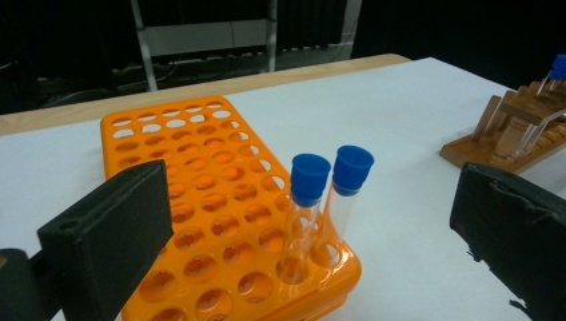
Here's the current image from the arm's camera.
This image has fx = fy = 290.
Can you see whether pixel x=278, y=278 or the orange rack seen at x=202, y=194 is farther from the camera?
The orange rack seen at x=202, y=194
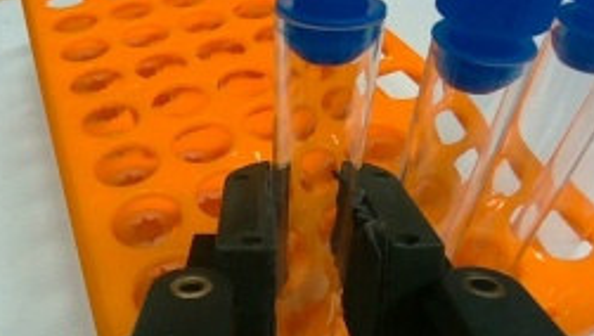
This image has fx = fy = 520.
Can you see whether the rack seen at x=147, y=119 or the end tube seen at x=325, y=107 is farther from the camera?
The rack
